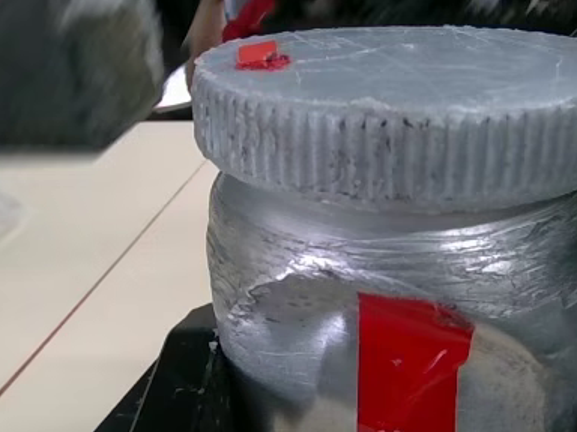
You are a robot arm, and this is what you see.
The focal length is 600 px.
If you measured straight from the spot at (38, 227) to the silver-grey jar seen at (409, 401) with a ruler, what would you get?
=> 42.8 cm
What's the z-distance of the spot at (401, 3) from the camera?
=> 9.4 cm
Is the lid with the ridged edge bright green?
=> No, it's grey.
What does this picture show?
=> It shows a close-up of a worn silver-grey jar with a ridged lid and red tape, in front of a pale surface.
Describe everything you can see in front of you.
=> A silver-grey jar with a ridged, scratched lid fills the right side of the view, with a strip of red tape on its body and a small orange-red piece on top. A blurry dark grey object is close by at the upper left, and a black object sits beside the lower part of the jar. Behind them is a pale surface with a thin dark red line running across it.
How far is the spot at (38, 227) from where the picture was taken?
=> 44.2 cm
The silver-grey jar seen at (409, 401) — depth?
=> 6.0 cm
